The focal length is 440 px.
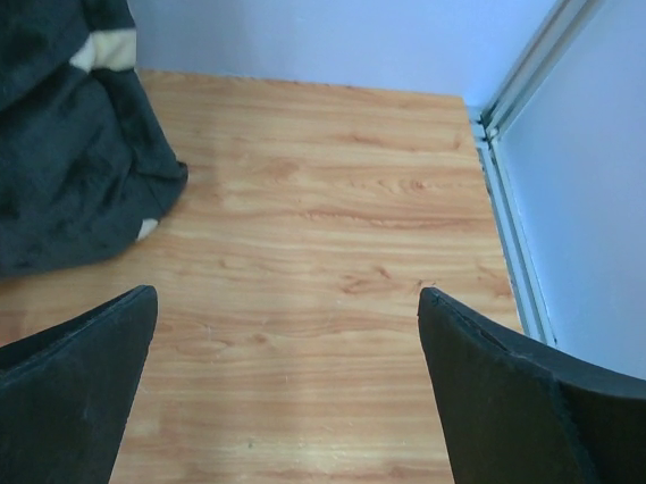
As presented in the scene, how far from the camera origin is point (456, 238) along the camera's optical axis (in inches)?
19.17

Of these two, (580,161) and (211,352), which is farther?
(580,161)

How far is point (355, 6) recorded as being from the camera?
0.477 metres

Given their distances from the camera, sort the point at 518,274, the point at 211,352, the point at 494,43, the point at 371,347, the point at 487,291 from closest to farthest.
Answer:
1. the point at 211,352
2. the point at 371,347
3. the point at 487,291
4. the point at 518,274
5. the point at 494,43

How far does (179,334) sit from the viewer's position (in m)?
0.389

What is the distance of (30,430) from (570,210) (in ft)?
1.707

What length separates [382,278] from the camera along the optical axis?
0.449m

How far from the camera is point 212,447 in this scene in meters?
0.352

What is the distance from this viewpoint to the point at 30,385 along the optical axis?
0.261 ft

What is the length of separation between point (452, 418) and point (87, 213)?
31.5 centimetres

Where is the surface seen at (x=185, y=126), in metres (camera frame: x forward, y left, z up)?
(0.501, 0.158, 0.133)

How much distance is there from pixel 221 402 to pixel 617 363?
360 mm

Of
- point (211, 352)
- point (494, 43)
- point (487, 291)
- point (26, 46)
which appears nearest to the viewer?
point (26, 46)

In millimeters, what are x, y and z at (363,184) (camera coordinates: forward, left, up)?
(501, -46, 65)

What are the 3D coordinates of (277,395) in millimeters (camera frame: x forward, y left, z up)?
(380, 39, -133)

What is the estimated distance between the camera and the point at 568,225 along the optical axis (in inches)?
19.15

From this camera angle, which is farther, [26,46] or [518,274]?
[518,274]

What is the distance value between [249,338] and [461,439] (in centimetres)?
30.7

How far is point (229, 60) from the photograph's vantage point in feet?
1.741

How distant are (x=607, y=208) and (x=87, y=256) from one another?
48.1cm

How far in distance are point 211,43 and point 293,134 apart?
0.143 meters

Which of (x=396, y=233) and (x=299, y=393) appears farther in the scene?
(x=396, y=233)

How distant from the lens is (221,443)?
355mm
